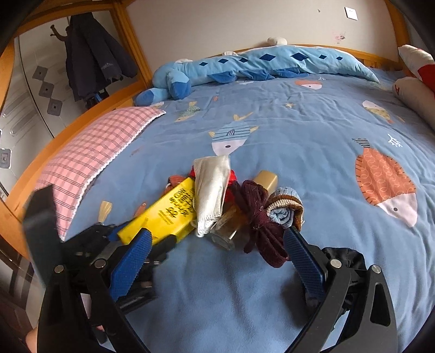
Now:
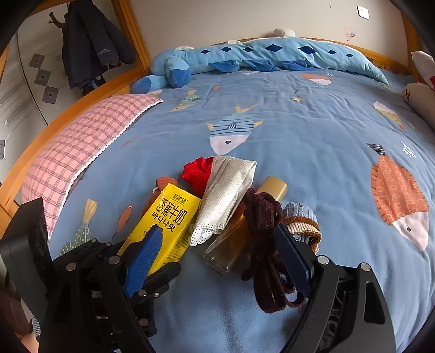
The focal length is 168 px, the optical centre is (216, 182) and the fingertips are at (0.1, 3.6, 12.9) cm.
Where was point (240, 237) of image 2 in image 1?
[238, 216]
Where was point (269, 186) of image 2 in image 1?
[261, 178]
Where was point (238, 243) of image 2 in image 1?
[237, 220]
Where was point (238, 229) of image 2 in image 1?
[235, 212]
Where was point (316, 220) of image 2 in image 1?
[298, 197]
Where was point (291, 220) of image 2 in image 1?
[277, 198]
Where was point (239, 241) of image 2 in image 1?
[238, 218]
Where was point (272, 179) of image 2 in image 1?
[264, 172]
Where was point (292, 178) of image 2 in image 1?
[282, 172]
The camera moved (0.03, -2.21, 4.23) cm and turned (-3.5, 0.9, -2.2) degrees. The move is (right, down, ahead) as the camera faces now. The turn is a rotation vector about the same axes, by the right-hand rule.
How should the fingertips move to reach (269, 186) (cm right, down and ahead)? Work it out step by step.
Same point in image 1: (261, 178)
Lens distortion: small
Without the rotation = (261, 178) rotated by (3.5, -0.9, 2.2) degrees = (259, 169)
Disparity in y = 169 - 186 = -17 px
Pixels from centre = 169 - 182 = -13 px
Depth = (focal length × move down - pixels from centre × move ahead) / disparity = (168 × (-2.21) - (-13) × 4.23) / (-17) = (-371.28 - (-54.99)) / (-17) = -316.29 / (-17) = 18.6 cm
Right of the camera = (x - centre x) × depth / focal length = (269 - 216) × 18.6 / 168 = 5.9 cm
Down from the camera = (y - centre y) × depth / focal length = (186 - 182) × 18.6 / 168 = 0.4 cm
Offset = (right, down, depth) - fingertips = (5.9, 0.4, 18.6) - (0.1, 3.6, 12.9) = (5.8, -3.2, 5.7) cm
Would closing now pinch that exact spot? no
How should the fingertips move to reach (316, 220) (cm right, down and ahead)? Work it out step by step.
Same point in image 1: (298, 197)
Lens distortion: too large to triangulate
Depth by eye ≈ 12.0 cm
Right of the camera ≈ 8.4 cm
Down from the camera ≈ 3.2 cm
Offset = (right, down, depth) - fingertips = (8.4, 3.2, 12.0) - (0.1, 3.6, 12.9) = (8.3, -0.4, -0.9) cm
Would closing now pinch that exact spot? no
